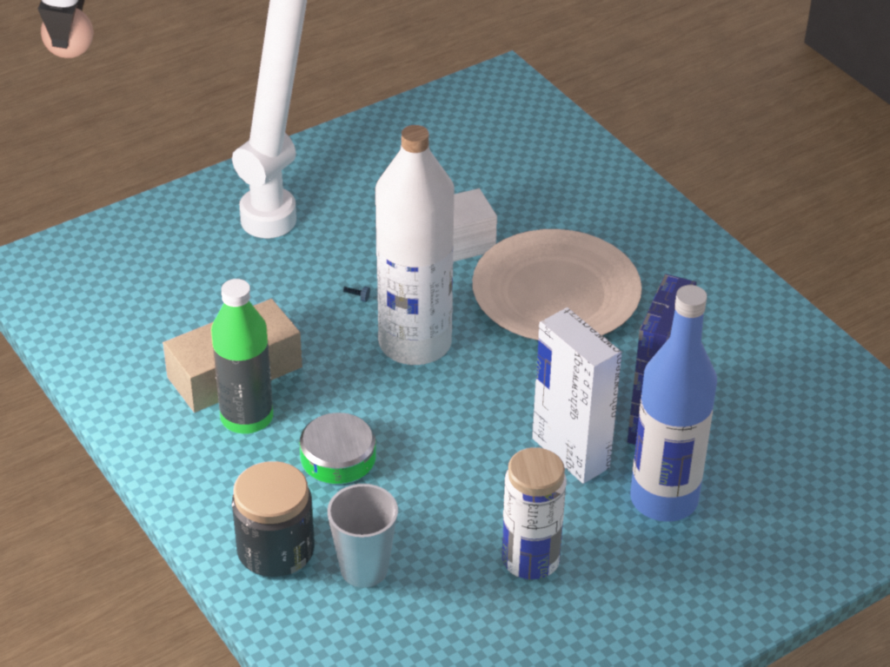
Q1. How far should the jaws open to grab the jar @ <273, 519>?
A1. 0.08 metres

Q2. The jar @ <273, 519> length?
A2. 0.12 metres

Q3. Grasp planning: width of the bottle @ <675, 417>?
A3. 0.07 metres

